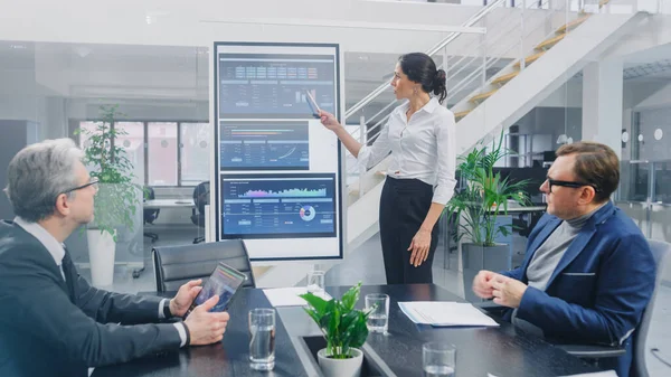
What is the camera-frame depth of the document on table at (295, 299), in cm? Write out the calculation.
Opposite edges: (266, 298), (329, 294)
Physical size parallel to the image plane: about 23.5 cm
Size in pixels = sqrt((329 - 266)^2 + (298 - 294)^2) = 63 px
Focal length: about 580 px
Distance = focal length * physical size / size in pixels = 580 * 23.5 / 63 = 216.3 cm
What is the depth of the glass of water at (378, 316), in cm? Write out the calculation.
Opposite edges: (377, 293), (377, 332)
Physical size parallel to the image plane: about 11.7 cm
Size in pixels = 332 - 293 = 39 px
Distance = focal length * physical size / size in pixels = 580 * 11.7 / 39 = 174.0 cm
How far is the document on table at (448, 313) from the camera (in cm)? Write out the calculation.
Opposite edges: (397, 303), (498, 325)
Physical size parallel to the image plane: about 33.7 cm
Size in pixels = sqrt((498 - 397)^2 + (325 - 303)^2) = 103 px
Distance = focal length * physical size / size in pixels = 580 * 33.7 / 103 = 189.8 cm
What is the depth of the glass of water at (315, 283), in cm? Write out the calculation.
Opposite edges: (316, 270), (316, 293)
Physical size parallel to the image plane: about 8.6 cm
Size in pixels = 293 - 270 = 23 px
Distance = focal length * physical size / size in pixels = 580 * 8.6 / 23 = 216.9 cm
